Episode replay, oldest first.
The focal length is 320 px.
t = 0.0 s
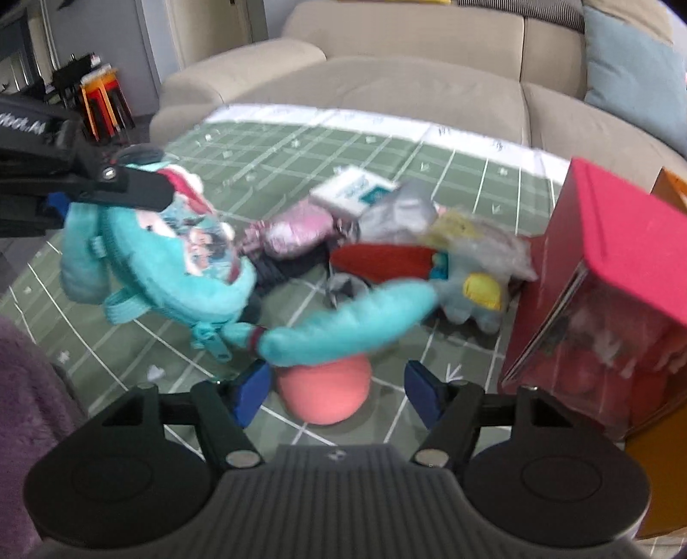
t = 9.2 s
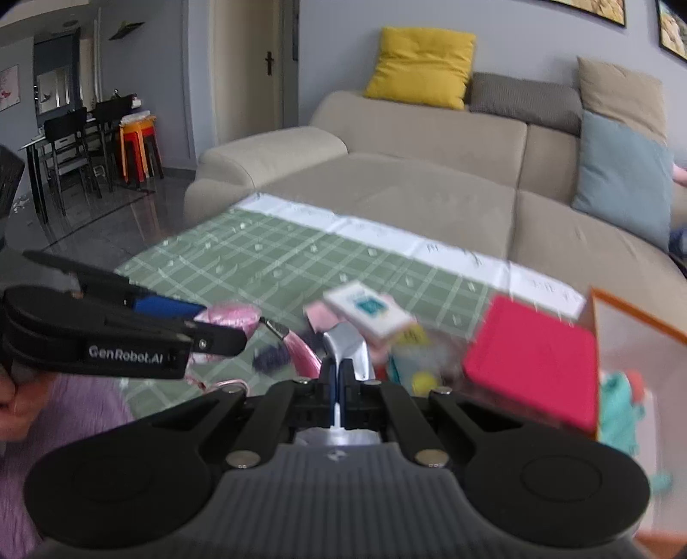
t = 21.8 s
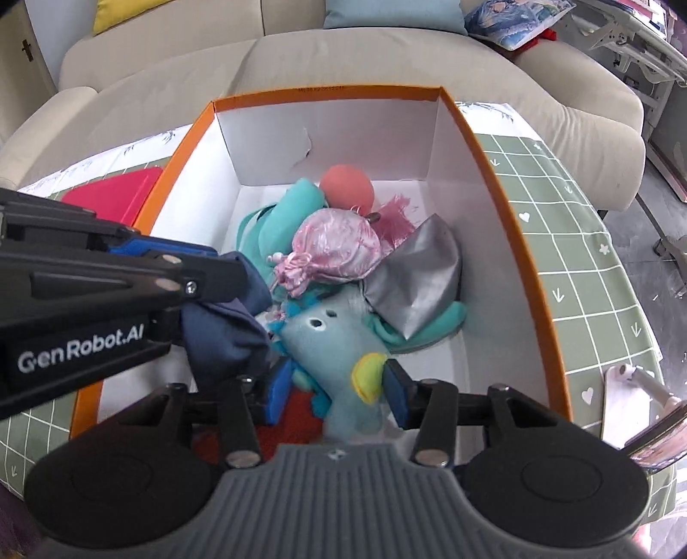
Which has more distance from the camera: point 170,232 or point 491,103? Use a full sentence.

Between point 491,103 and point 170,232, the more distant from the lens is point 491,103.

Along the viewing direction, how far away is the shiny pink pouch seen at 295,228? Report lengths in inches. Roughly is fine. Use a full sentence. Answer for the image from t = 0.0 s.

The range from the camera to the shiny pink pouch seen at 295,228 is 9 inches.

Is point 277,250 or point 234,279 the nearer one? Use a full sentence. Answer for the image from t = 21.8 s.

Measured from the camera, the closer of point 277,250 and point 234,279 is point 234,279.

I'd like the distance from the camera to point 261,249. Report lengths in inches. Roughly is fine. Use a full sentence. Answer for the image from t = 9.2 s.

The distance between the lens and point 261,249 is 23 inches.

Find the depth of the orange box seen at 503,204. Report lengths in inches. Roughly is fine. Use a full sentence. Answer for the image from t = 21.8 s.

Measured from the camera, the orange box seen at 503,204 is 6 inches away.

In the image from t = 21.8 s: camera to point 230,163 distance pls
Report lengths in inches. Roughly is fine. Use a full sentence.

The camera depth at point 230,163 is 12 inches.

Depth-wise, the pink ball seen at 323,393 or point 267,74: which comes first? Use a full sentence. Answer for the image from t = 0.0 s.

Weighing the pink ball seen at 323,393 against point 267,74 for camera distance, the nearer is the pink ball seen at 323,393.

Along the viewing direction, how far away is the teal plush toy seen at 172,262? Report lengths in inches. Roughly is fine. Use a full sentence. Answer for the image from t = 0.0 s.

The depth of the teal plush toy seen at 172,262 is 5 inches.

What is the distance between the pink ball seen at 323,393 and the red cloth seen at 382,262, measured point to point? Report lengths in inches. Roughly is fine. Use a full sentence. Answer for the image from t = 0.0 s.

From the pink ball seen at 323,393 to the red cloth seen at 382,262 it is 4 inches.

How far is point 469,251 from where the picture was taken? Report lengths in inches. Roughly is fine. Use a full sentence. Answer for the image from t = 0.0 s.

Along the camera's viewing axis, point 469,251 is 8 inches out.

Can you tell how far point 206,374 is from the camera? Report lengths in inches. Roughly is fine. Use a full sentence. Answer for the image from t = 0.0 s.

From where the picture was taken, point 206,374 is about 8 inches away.

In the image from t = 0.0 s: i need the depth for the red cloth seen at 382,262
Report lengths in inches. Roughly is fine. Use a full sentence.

In camera coordinates, the red cloth seen at 382,262 has a depth of 9 inches.

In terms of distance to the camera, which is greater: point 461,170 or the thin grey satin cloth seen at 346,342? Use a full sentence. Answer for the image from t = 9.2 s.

Between point 461,170 and the thin grey satin cloth seen at 346,342, the greater distance from the camera belongs to point 461,170.

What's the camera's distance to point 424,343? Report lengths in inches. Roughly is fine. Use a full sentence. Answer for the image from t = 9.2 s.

The estimated depth of point 424,343 from the camera is 13 inches.

